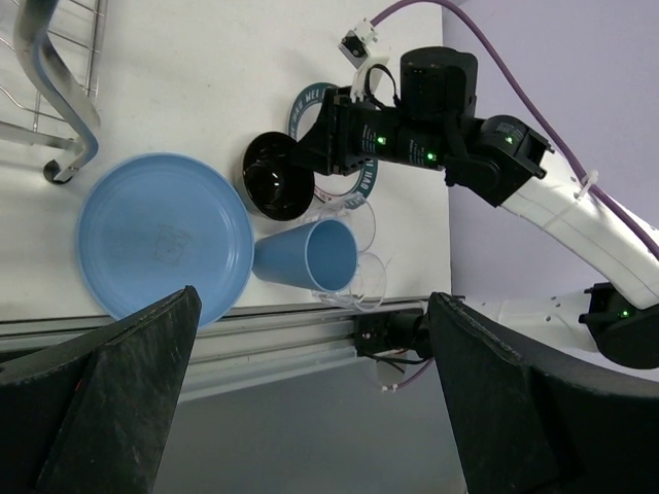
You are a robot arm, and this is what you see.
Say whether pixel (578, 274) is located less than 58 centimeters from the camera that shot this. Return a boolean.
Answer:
false
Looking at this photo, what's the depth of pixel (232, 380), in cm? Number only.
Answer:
50.8
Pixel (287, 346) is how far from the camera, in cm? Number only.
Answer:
57.4
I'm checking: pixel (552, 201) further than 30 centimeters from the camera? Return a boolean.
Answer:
true
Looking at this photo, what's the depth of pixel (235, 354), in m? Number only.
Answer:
0.514
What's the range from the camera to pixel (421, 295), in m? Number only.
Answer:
0.826
